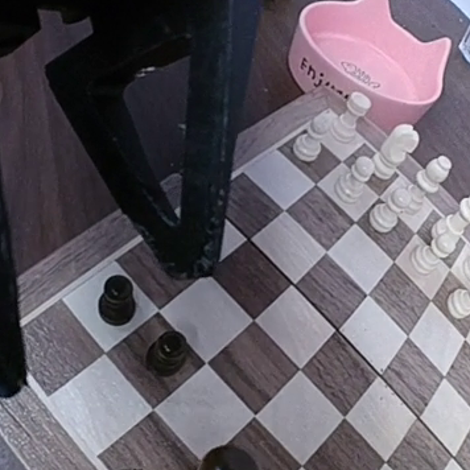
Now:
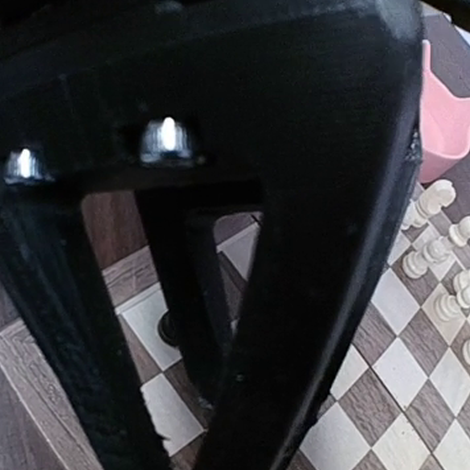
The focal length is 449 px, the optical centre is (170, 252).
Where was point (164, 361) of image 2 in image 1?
[106, 342]
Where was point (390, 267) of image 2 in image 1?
[355, 223]
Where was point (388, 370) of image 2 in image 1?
[359, 332]
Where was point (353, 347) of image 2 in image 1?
[315, 310]
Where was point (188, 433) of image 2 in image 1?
[136, 414]
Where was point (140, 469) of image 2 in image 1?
moved
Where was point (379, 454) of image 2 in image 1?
[355, 423]
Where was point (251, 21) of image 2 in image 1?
moved
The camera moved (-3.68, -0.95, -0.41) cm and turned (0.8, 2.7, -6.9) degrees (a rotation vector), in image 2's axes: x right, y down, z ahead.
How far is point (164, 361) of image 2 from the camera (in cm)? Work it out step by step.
In image 1: (106, 342)
Lens distortion: small
With the camera's turn undone = (106, 342) rotated by (-0.8, -2.7, 6.9) degrees = (73, 340)
Shift in x = 73 - 164 = -91 px
Pixels from centre = 73 - 170 = -97 px
Depth = (focal length * move right - pixels from centre * move ahead) / shift = (449 * (-3.68) - (-97) * (-0.41)) / (-91) = (-1652.32 - 39.77) / (-91) = -1692.09 / (-91) = 18.6 cm
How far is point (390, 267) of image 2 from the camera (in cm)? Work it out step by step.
In image 1: (355, 223)
Lens distortion: too large to triangulate
Depth by eye: about 23.9 cm
